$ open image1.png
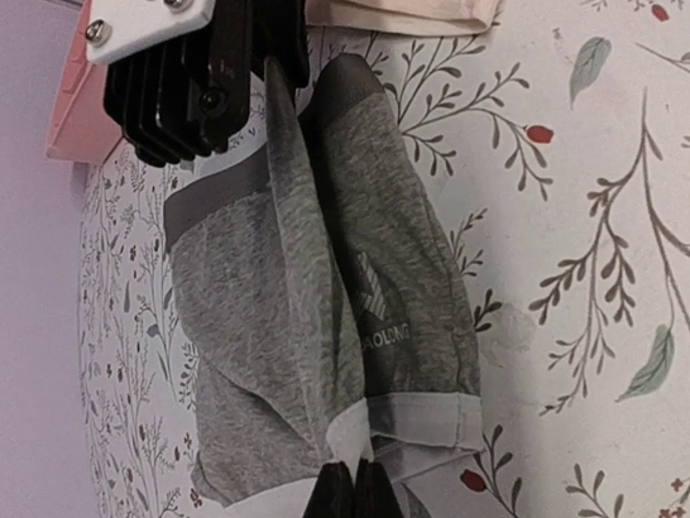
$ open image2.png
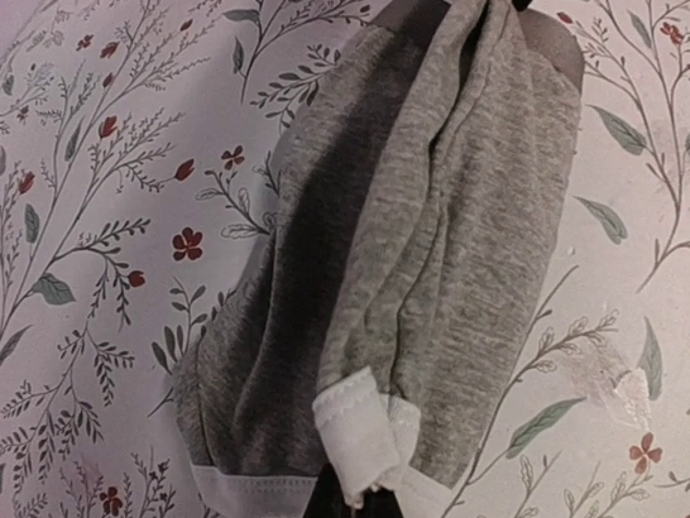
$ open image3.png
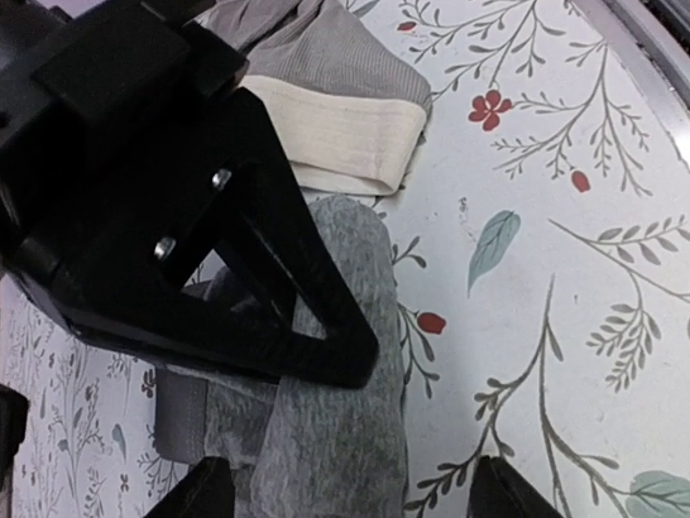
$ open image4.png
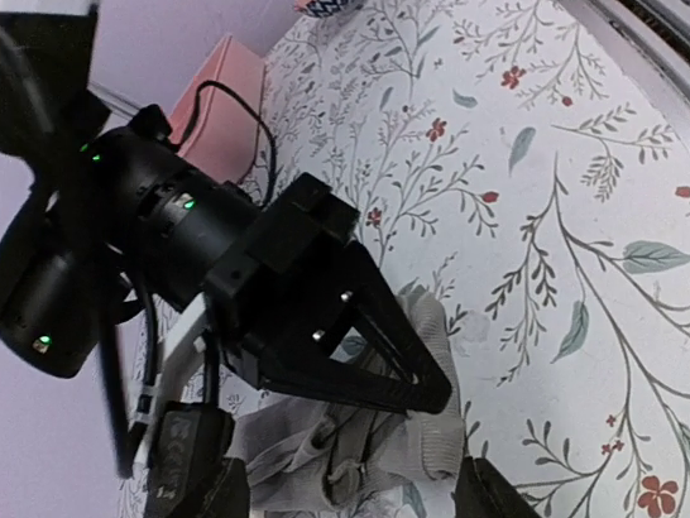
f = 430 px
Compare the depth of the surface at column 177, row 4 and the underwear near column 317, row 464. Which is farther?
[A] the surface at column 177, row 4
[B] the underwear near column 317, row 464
[A]
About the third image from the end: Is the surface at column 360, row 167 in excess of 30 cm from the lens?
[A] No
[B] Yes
[A]
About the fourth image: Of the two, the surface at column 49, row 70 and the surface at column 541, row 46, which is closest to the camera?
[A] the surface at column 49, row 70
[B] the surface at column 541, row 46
[A]
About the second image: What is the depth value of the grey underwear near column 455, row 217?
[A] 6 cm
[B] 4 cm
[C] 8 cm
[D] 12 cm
[D]
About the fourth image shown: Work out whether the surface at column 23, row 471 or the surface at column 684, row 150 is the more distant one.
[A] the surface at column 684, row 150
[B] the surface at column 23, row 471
[B]
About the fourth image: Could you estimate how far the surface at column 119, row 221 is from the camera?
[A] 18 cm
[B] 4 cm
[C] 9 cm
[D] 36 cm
[A]
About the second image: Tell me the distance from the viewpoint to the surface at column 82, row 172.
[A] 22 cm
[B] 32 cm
[A]
